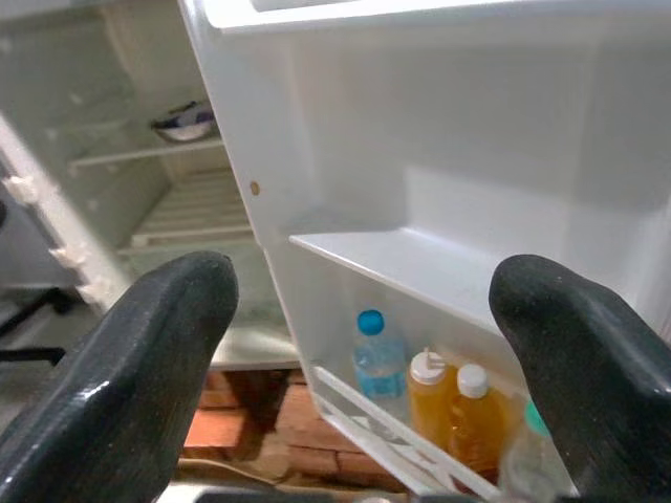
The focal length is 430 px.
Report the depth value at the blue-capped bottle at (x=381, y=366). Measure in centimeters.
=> Roughly 51.5 centimeters from the viewpoint.
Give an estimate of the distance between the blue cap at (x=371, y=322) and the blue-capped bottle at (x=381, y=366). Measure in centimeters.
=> roughly 6.5 centimeters
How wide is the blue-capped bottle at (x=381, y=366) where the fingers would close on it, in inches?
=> About 2.5 inches across.
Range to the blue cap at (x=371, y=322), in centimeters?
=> Roughly 49.0 centimeters.
